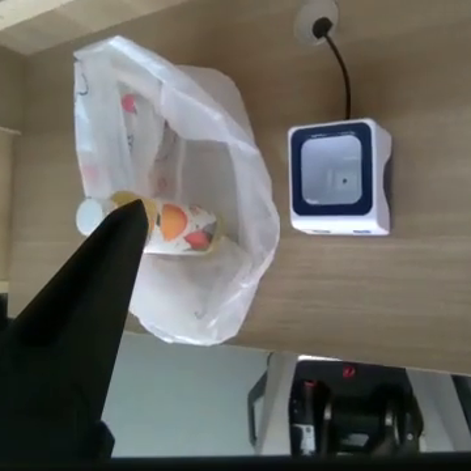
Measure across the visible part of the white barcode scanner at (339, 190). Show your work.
Actual size ≈ 10.9 cm
Edge pixels: (339, 122), (339, 233)
Apparent size = 233 − 122 = 111 px
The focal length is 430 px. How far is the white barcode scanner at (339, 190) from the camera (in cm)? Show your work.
Depth = focal length × actual size ÷ apparent size = 430 × 10.9 ÷ 111 = 42.2 cm
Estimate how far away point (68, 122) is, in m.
0.698
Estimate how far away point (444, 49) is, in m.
0.435
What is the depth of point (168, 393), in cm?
142.6
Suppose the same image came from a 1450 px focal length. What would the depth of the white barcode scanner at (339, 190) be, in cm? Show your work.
Depth = focal length × actual size ÷ apparent size = 1450 × 10.9 ÷ 111 = 142.4 cm
